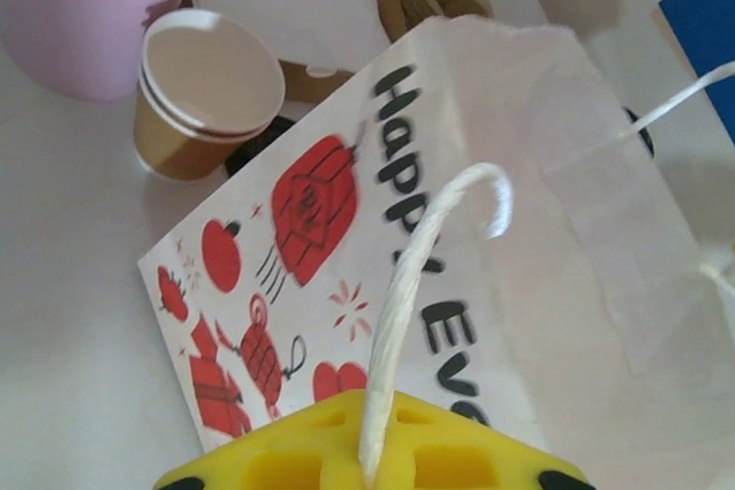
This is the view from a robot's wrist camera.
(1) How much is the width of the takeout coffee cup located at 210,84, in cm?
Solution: 8.4cm
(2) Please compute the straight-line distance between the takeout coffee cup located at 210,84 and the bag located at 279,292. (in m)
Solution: 0.168m
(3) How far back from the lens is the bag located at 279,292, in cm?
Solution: 20.5cm
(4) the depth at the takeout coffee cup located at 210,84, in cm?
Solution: 31.8cm
